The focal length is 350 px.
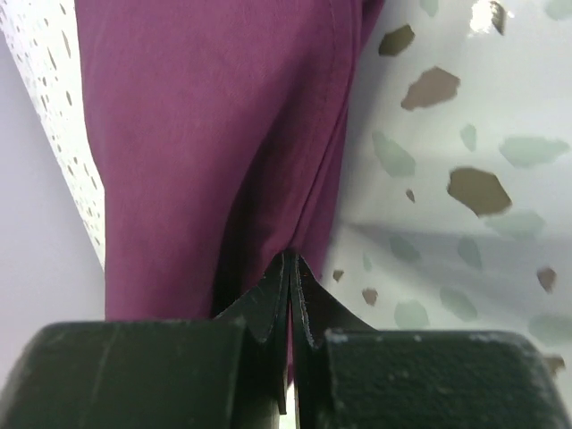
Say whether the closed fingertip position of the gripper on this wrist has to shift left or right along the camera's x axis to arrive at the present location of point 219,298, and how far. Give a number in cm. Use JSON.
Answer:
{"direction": "left", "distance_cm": 3.3}

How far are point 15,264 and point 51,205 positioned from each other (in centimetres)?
11.8

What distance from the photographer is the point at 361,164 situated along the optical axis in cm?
14.9

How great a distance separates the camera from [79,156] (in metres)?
0.474

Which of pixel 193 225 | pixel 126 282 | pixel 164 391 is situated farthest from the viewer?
pixel 126 282

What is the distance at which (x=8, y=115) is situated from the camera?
0.574 metres

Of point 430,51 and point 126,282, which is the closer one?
point 430,51

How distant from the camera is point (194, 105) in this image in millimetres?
116

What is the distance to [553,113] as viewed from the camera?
0.316 feet

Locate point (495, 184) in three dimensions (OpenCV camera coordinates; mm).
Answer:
(66, -12, 114)

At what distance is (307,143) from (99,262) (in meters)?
0.706

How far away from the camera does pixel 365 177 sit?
149 millimetres

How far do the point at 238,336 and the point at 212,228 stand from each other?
0.333ft

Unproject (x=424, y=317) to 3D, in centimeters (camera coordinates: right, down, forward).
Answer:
(5.8, 4.3, 15.6)

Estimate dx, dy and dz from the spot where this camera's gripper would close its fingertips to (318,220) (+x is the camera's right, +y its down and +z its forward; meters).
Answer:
(0.013, -0.018, 0.008)

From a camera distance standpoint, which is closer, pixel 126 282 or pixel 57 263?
pixel 126 282

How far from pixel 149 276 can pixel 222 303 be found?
36 mm

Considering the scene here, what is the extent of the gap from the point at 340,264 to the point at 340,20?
11.4 cm

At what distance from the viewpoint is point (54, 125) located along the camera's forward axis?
0.508m

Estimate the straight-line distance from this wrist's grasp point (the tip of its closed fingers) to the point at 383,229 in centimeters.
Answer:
4.3

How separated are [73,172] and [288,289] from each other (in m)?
0.552

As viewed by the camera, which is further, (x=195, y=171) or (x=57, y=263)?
(x=57, y=263)

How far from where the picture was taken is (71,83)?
0.385 meters

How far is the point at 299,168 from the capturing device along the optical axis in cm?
12.8

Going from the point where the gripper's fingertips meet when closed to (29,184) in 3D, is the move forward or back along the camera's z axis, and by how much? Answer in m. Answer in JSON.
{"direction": "forward", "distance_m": 0.455}

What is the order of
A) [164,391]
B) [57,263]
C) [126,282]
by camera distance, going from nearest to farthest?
[164,391] < [126,282] < [57,263]

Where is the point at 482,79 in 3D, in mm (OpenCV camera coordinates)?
(57, -43, 105)
